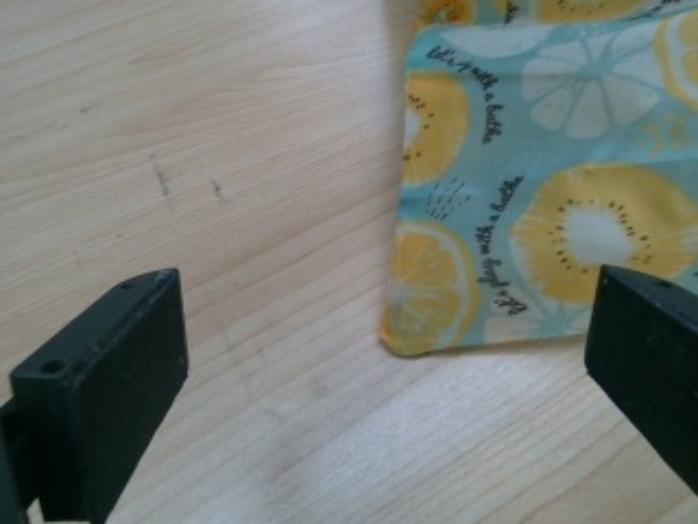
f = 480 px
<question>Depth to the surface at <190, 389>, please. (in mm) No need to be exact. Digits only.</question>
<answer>157</answer>
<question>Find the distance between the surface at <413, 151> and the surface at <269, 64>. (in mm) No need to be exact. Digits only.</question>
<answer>120</answer>
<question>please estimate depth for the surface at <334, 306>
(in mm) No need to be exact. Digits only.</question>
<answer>171</answer>
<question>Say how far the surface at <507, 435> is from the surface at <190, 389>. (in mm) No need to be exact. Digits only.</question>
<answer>102</answer>
